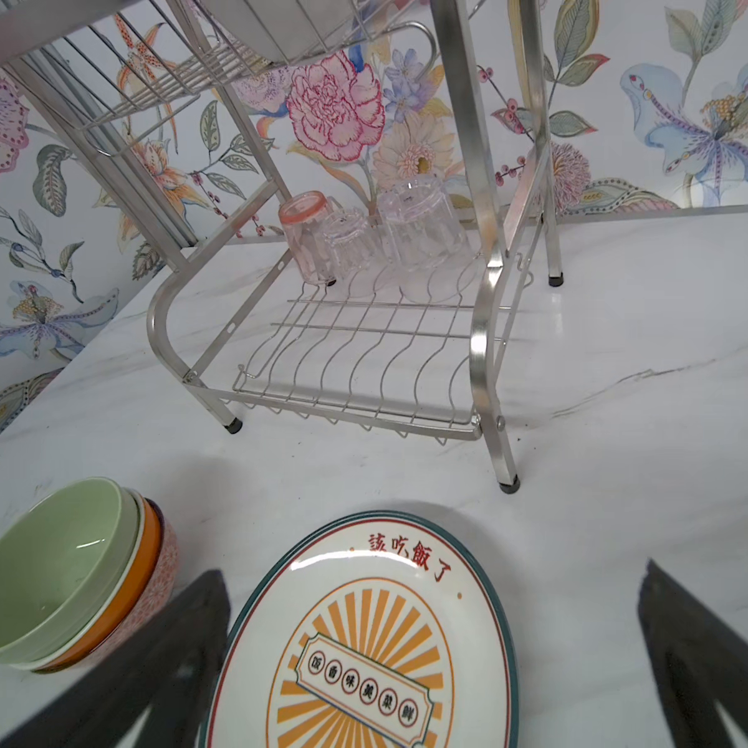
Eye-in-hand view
> Can you tell me whether the dish rack at pixel (376, 359) or the plate at pixel (372, 656) is farther from the gripper's fingertips?
(A) the plate (B) the dish rack
B
> Pretend the robot grabs the green bowl at pixel (43, 580) and brings it to the dish rack at pixel (376, 359). Does the gripper carry it left or right in the frame?
(A) right (B) left
A
> do the fingertips overshoot the green bowl at pixel (43, 580) when the gripper goes 7cm forward?
(A) No (B) Yes
A
> Which way does the dish rack at pixel (376, 359) have to go in the picture to reach the green bowl at pixel (43, 580)? Up or down?
(A) down (B) up
A
